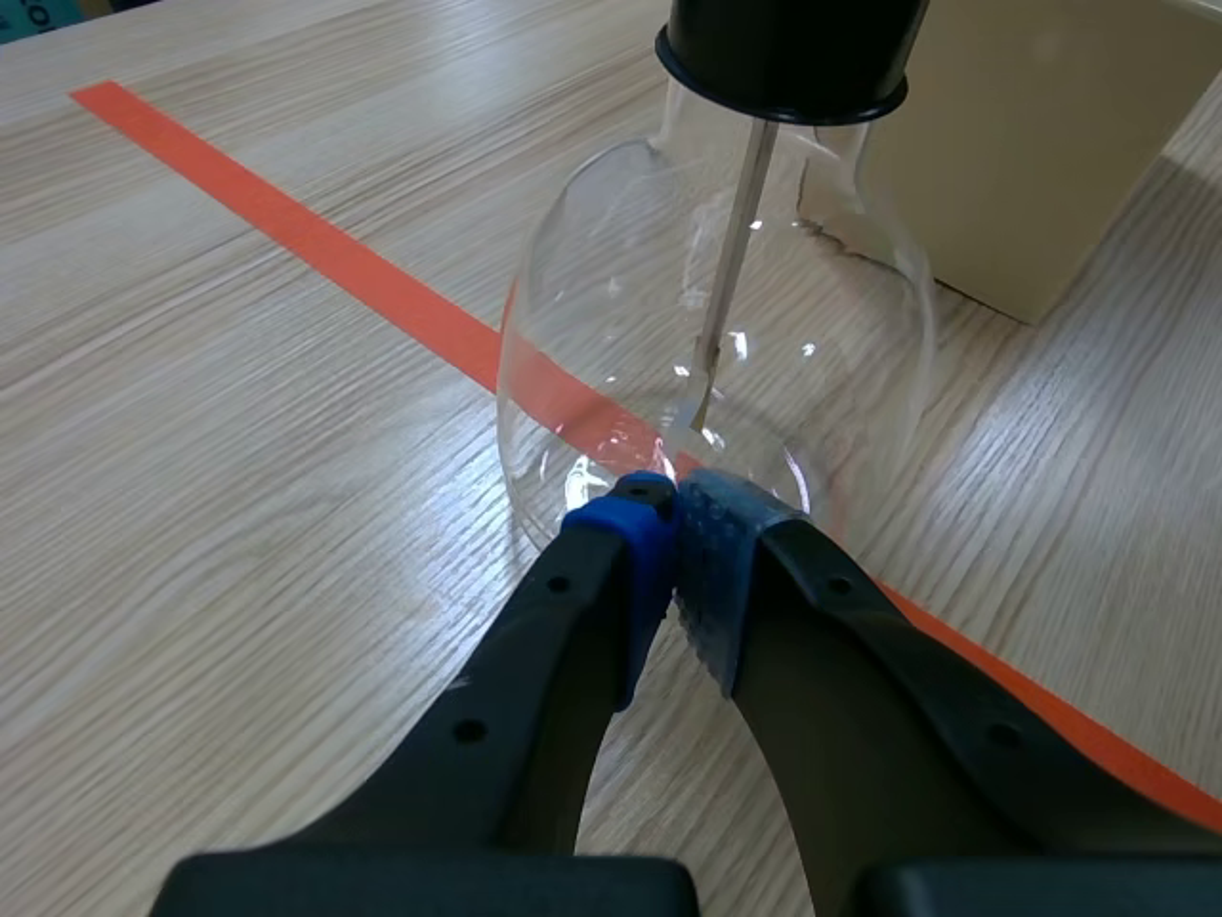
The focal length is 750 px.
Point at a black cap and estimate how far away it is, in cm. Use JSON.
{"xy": [799, 62], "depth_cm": 10.3}
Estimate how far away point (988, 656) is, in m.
0.185
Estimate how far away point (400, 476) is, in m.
0.204
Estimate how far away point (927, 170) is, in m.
0.253
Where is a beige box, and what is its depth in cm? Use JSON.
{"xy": [1041, 106], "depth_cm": 22.1}
